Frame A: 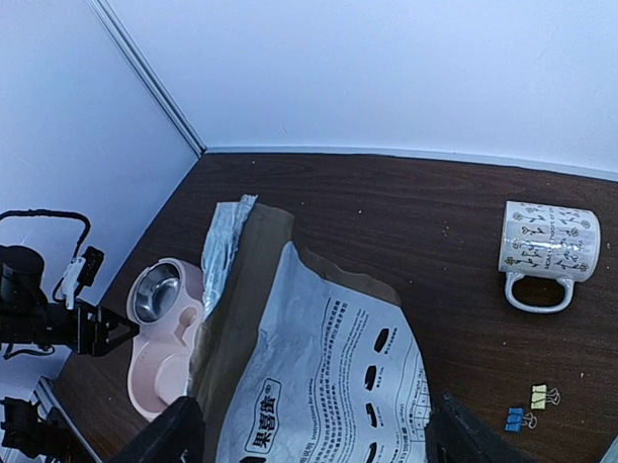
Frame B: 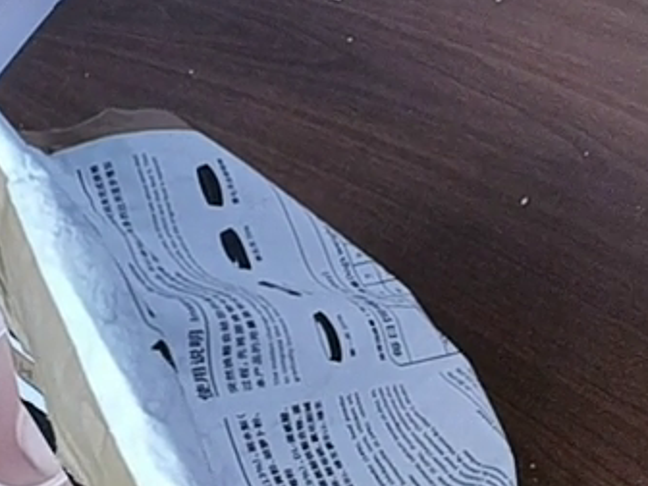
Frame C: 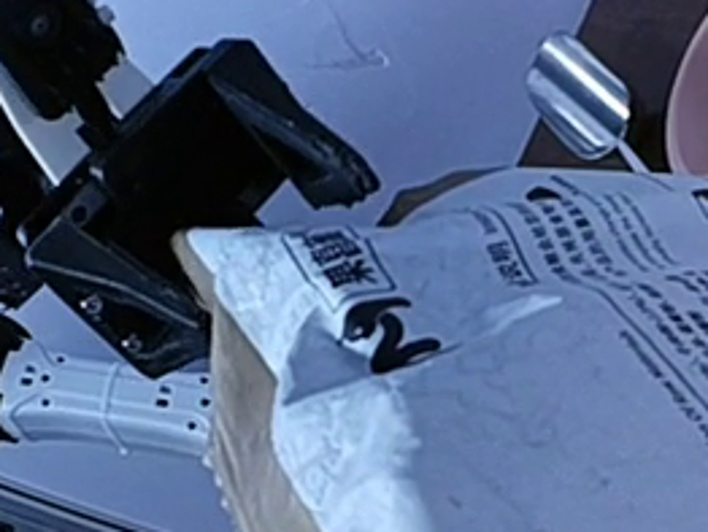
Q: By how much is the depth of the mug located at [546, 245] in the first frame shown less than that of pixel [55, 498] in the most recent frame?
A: 51.5 cm
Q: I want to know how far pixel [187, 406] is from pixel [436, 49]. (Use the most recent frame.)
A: around 38.0 cm
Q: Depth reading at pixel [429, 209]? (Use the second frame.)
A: around 41.7 cm
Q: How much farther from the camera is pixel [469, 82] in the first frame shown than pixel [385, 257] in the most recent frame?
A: 26.6 cm
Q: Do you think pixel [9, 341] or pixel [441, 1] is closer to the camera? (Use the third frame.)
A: pixel [9, 341]
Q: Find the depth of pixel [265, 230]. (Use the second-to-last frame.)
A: around 25.3 cm
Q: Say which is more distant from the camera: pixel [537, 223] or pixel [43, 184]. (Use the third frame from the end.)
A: pixel [43, 184]
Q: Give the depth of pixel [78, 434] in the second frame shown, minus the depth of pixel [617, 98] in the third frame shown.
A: -41.5 cm
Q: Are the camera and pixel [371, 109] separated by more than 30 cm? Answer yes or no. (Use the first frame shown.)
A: yes
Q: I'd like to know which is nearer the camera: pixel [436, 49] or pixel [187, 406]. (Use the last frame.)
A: pixel [187, 406]
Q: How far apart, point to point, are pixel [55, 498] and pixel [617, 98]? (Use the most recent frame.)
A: around 62.1 cm
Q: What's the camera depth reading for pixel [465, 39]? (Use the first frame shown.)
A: around 39.5 cm
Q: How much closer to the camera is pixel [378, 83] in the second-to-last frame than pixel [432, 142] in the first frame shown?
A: 9.5 cm
